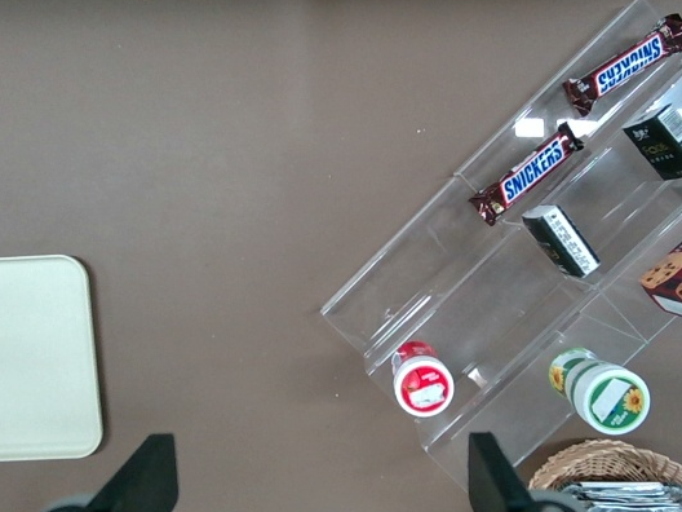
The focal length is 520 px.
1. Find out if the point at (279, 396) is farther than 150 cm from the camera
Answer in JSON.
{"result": false}
